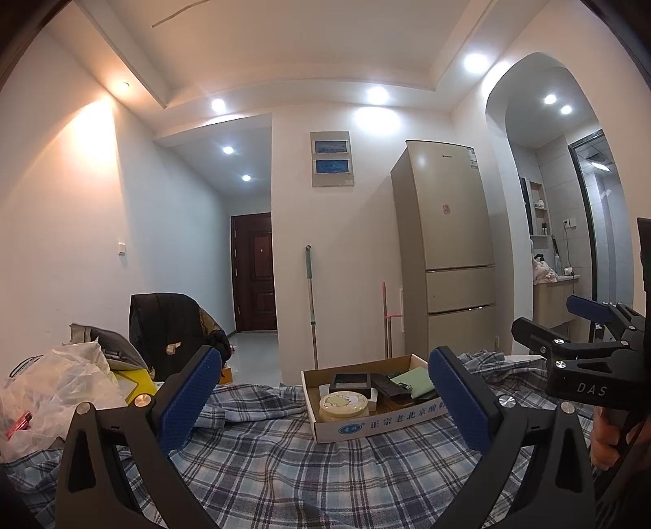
<question>Given pixel (153, 150) and the shallow cardboard box located at (368, 425), return the one farther from the camera.</question>
<answer>pixel (153, 150)</answer>
<question>Say the depth of the black square tray located at (350, 383).</question>
<answer>0.39m</answer>
<question>I'd like the distance from the camera to the chair located at (169, 330).</question>
<answer>1.24m</answer>
<question>distance camera the blue plaid cloth located at (285, 468)</question>
<answer>0.23m</answer>
<question>The tall beige fridge located at (448, 248) is how far from the camera?</question>
<answer>1.33m</answer>
